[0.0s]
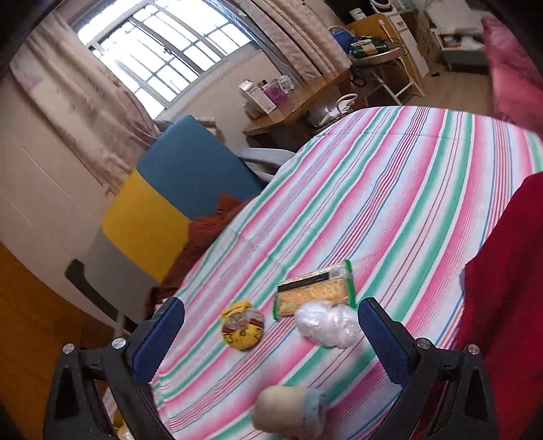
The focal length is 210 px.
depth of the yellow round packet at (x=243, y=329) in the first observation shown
0.247 metres
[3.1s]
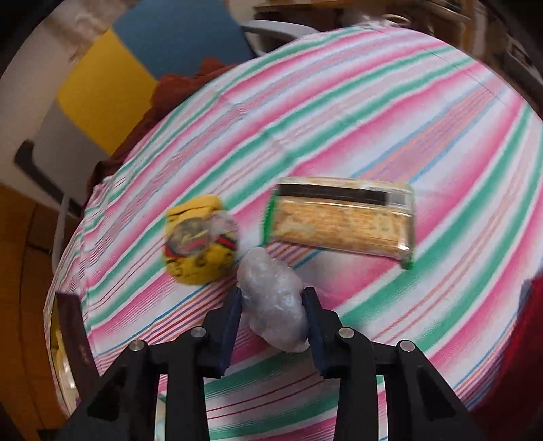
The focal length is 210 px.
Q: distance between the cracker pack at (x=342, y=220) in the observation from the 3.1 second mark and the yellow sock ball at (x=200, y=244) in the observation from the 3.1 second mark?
0.094 metres
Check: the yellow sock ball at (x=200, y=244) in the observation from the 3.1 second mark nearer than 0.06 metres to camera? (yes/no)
no
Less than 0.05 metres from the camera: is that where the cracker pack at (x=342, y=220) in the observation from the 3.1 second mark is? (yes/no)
no
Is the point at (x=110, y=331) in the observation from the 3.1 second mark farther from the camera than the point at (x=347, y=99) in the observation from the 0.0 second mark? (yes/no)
no
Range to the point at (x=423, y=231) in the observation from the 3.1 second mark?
0.118 metres
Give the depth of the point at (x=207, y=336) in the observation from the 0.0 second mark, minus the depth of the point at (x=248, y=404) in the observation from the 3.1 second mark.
0.212 metres
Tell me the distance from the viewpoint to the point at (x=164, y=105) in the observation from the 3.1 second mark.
0.284 metres
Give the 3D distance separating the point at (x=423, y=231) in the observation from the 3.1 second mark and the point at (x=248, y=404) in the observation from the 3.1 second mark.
0.183 metres
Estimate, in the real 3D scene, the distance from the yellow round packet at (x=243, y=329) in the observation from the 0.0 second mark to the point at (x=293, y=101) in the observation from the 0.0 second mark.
0.984 metres
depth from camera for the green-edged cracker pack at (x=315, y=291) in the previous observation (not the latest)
0.235 metres
